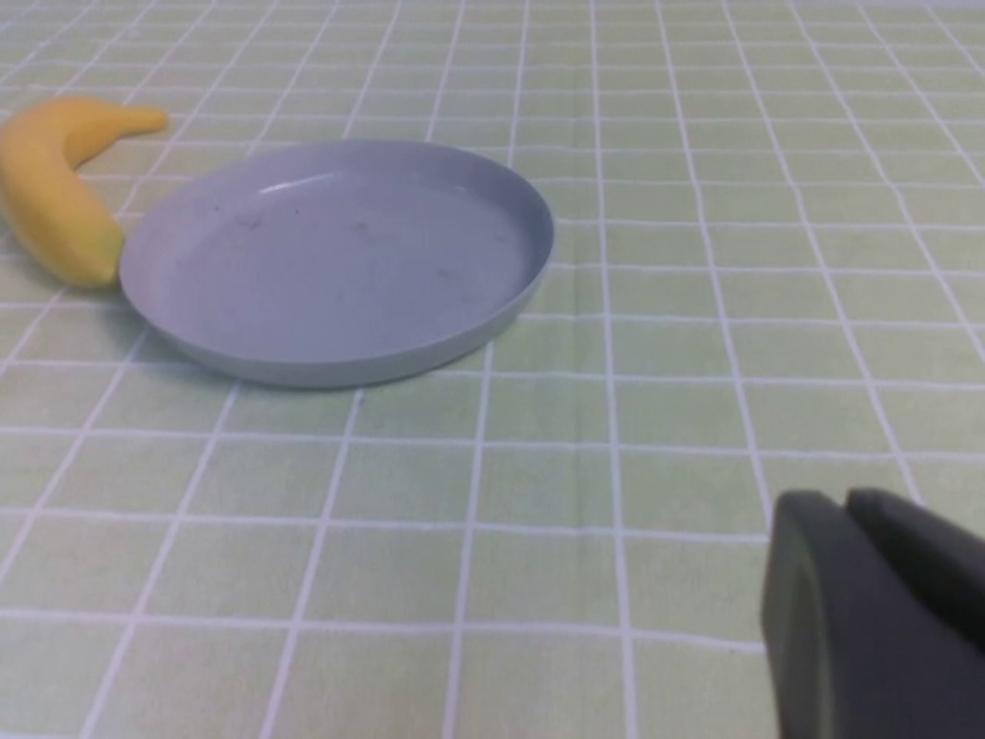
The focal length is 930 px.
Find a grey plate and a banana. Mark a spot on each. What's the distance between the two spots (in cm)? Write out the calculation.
Grey plate: at (347, 262), depth ≈ 42.7 cm
Banana: at (56, 216), depth ≈ 40.9 cm
Gap across the image ≈ 12.4 cm
Depth gap = 42.7 − 40.9 = 1.8 cm
Straight-line distance = √(gap across the image² + depth gap²) = √(12.4² + 1.8²) = 12.5 cm
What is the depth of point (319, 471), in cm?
33.0
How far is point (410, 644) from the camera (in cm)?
27.8
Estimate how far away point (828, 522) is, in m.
0.10
